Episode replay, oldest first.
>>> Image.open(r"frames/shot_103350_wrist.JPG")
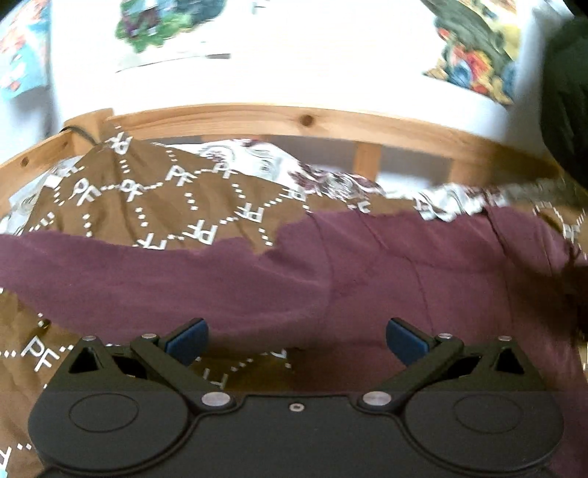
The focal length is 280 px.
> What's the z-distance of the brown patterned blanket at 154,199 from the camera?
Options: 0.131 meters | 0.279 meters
0.279 meters
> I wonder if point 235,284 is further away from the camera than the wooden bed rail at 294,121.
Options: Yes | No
No
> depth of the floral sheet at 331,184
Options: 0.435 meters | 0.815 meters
0.435 meters
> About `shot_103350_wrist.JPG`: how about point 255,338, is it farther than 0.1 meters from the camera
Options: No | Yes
Yes
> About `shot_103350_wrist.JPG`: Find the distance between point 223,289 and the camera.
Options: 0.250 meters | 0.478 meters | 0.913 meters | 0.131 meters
0.250 meters
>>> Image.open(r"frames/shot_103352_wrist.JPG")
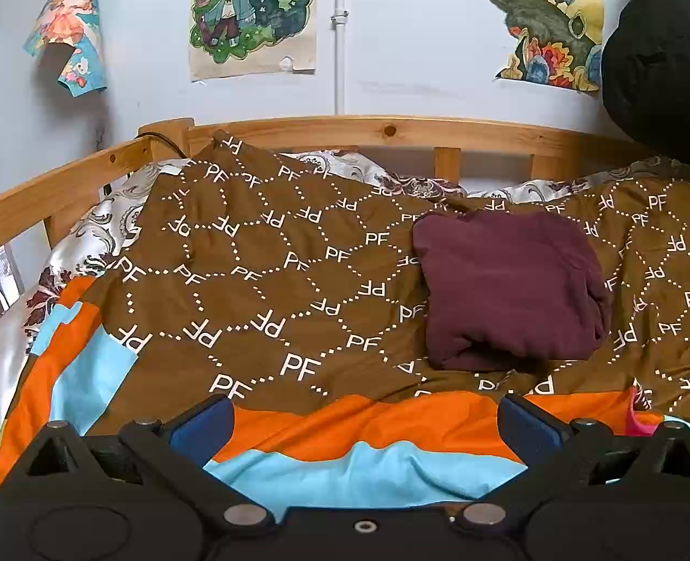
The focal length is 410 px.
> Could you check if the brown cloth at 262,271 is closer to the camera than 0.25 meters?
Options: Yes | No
No
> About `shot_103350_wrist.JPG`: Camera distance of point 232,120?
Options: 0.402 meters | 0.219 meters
0.402 meters
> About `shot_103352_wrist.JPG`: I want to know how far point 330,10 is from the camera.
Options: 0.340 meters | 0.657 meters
0.657 meters
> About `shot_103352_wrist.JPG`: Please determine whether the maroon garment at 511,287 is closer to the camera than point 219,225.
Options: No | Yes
Yes
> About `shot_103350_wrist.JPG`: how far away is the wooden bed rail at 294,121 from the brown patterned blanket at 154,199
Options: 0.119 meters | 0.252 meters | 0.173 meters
0.252 meters
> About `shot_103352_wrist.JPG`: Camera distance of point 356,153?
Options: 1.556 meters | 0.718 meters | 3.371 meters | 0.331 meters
0.718 meters
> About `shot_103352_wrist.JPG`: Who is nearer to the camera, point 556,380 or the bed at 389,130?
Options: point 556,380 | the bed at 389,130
point 556,380
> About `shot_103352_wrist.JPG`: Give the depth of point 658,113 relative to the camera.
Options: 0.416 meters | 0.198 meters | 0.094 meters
0.416 meters
